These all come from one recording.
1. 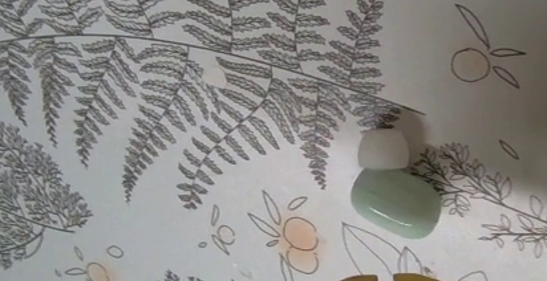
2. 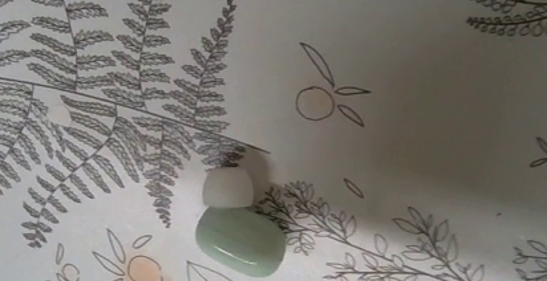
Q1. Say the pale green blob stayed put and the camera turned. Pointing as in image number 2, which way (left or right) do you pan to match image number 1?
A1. left

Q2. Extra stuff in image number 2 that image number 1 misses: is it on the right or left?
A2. right

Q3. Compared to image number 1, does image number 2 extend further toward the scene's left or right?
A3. right

